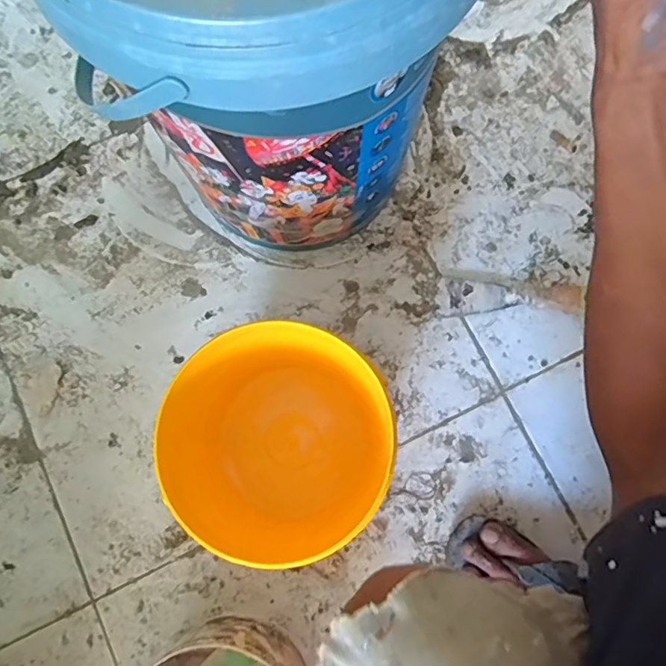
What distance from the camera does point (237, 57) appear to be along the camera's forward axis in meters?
0.278

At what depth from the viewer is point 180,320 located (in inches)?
23.93

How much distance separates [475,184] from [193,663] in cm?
61.1

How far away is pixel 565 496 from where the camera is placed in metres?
0.571

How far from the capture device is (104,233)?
631 millimetres

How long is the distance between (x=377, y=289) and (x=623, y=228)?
0.330 metres

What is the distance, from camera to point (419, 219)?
0.637 m

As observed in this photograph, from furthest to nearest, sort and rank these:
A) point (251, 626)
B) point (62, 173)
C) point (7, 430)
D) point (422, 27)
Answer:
1. point (62, 173)
2. point (7, 430)
3. point (251, 626)
4. point (422, 27)

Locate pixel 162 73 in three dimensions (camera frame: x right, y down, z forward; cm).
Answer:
(-9.4, -14.3, 29.2)

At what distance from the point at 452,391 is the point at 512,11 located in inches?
19.71

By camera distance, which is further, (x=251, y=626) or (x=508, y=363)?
(x=508, y=363)

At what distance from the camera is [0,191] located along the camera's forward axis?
636mm

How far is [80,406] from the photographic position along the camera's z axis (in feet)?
1.925

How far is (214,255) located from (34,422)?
271mm

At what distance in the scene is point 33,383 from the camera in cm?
57.8

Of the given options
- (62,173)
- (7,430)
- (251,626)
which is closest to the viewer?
(251,626)

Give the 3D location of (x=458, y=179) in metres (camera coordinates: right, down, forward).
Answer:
(0.154, -0.188, 0.645)

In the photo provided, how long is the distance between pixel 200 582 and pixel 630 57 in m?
0.573

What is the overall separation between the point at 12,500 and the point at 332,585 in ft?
1.156

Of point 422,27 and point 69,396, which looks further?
point 69,396

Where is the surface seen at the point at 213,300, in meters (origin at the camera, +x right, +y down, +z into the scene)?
(-0.140, -0.038, 0.616)

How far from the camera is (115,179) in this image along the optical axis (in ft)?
2.114
